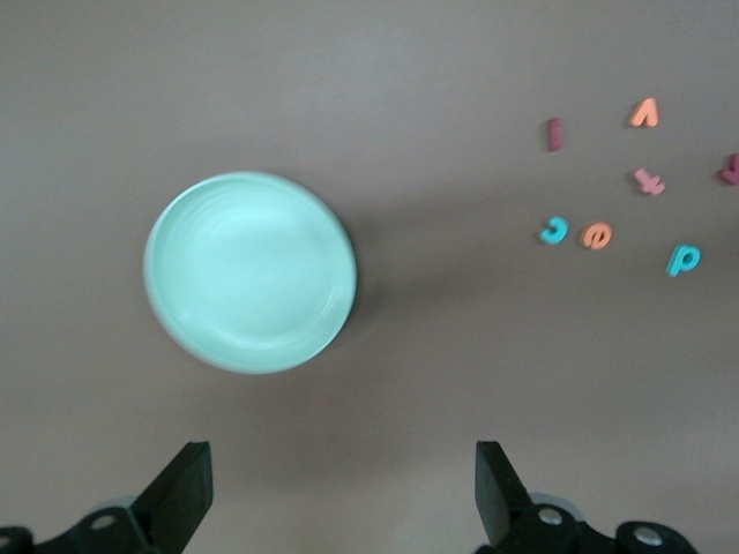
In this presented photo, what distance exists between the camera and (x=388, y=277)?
0.455 m

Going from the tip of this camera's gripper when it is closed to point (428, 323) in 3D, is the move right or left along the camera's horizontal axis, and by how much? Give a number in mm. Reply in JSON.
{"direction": "right", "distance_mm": 69}

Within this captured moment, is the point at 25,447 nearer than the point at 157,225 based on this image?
No

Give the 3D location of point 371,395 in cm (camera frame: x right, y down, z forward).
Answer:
(-0.2, 12.5, 49.4)

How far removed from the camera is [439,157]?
1.385 feet

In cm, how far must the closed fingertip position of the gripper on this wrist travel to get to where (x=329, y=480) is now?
40.3

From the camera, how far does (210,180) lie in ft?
1.307

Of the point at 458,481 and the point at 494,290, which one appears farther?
the point at 458,481

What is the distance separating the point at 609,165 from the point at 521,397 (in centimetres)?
25.9

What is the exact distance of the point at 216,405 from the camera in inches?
19.44

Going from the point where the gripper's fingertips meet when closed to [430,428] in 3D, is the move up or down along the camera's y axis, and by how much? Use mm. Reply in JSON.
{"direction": "down", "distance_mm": 105}

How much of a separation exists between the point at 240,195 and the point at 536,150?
0.925 ft

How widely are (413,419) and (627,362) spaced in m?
0.244

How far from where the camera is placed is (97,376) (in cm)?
48.0

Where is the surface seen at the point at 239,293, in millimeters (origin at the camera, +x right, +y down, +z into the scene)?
(-134, 12, 451)

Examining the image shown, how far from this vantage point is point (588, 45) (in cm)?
39.7

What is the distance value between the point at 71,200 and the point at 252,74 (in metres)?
0.213

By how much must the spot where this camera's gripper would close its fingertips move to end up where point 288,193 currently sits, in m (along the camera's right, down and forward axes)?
(-0.067, -0.144, 0.246)

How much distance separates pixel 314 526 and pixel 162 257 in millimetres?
369

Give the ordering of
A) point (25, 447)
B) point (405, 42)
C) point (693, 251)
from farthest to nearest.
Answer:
1. point (25, 447)
2. point (693, 251)
3. point (405, 42)

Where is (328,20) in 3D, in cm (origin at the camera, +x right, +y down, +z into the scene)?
(-3.9, -22.8, 38.6)

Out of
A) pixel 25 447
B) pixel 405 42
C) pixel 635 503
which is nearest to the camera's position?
pixel 405 42

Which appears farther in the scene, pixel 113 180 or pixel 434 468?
pixel 434 468

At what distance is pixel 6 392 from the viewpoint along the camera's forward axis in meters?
0.483

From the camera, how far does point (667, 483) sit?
0.539 metres

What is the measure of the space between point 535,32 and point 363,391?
1.273 feet

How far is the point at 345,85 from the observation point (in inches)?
15.82
